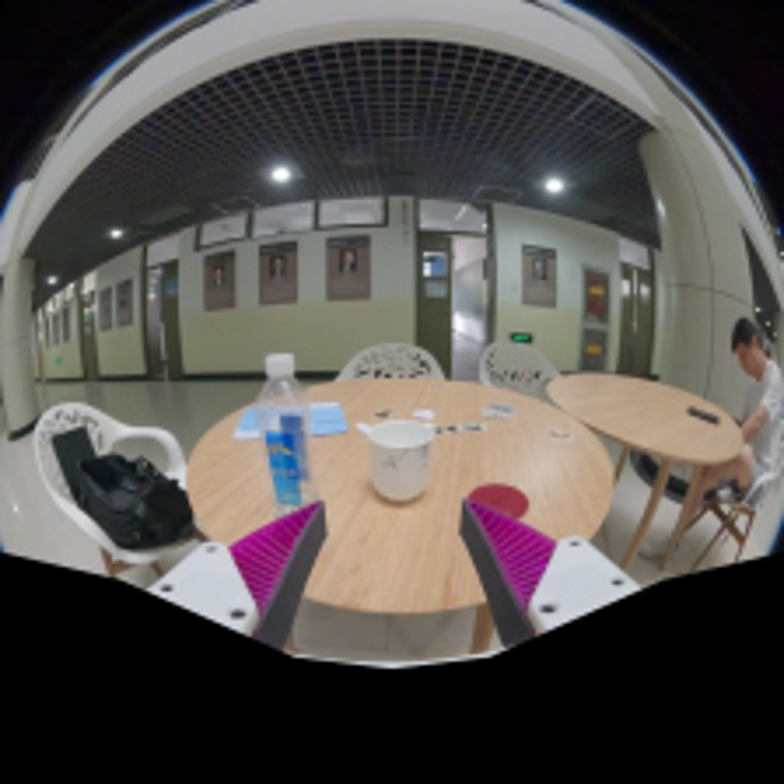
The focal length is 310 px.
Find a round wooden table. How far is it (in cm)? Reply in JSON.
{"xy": [369, 533], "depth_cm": 36.0}
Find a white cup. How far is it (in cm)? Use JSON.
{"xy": [400, 456], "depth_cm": 39.3}
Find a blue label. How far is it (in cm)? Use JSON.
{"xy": [285, 425], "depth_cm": 32.0}
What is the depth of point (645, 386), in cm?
105.5
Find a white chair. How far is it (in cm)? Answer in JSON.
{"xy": [155, 449], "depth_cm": 202.5}
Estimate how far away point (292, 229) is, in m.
3.824
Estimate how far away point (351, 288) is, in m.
4.120
